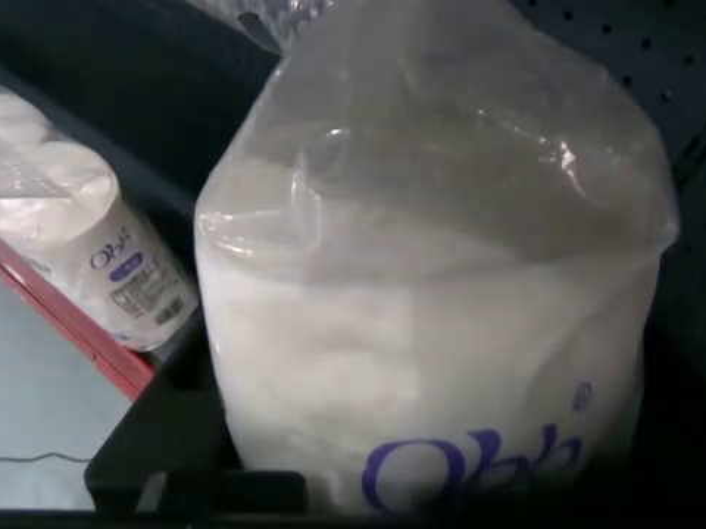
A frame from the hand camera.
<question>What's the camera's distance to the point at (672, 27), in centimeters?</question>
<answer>Around 26.6 cm.</answer>
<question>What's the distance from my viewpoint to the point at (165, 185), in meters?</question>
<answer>About 0.522 m.</answer>
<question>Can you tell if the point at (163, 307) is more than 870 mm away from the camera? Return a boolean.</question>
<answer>false</answer>
